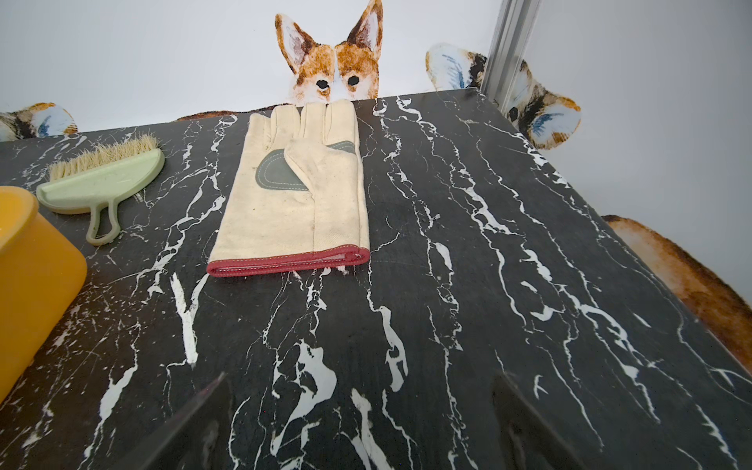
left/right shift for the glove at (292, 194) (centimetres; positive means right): -7
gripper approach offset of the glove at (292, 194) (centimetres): 18
